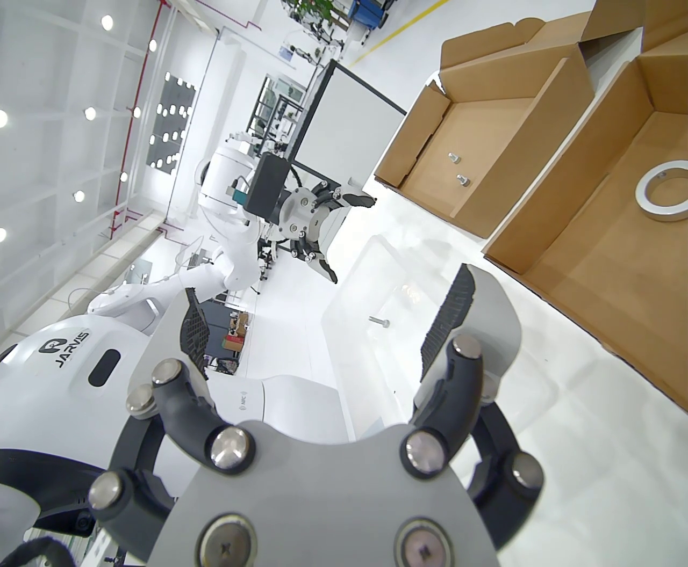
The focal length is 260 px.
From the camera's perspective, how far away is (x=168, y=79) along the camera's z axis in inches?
191.26

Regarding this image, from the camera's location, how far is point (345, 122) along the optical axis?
38.20 inches

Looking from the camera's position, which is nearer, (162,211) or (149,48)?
(149,48)

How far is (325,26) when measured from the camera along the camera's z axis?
4219 mm

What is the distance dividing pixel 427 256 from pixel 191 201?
6.420 m

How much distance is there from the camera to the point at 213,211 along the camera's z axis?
41.3cm

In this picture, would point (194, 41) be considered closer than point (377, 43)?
No

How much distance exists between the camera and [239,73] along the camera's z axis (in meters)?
4.996

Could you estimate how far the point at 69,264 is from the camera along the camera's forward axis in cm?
475.4

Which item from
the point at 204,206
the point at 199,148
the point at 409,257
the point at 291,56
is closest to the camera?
the point at 204,206

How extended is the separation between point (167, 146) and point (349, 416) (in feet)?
21.929

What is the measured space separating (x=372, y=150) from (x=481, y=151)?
723 mm

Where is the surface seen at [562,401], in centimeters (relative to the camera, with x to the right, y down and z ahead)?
(20.9, 11.2, 21.3)

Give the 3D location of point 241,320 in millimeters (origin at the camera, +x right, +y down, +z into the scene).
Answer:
(-1714, 867, 5005)

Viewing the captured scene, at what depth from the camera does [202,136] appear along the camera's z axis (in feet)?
17.579

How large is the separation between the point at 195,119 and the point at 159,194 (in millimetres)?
1807

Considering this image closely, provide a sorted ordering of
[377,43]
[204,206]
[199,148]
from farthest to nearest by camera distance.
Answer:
[199,148]
[377,43]
[204,206]

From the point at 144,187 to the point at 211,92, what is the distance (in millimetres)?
2478

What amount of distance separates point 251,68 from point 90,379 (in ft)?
20.996

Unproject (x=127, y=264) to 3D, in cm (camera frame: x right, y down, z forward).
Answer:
(-425.4, -23.6, 540.8)

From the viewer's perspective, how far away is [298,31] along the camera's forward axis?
4593 millimetres

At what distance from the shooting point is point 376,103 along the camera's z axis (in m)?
0.950

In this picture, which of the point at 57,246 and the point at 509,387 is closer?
the point at 509,387
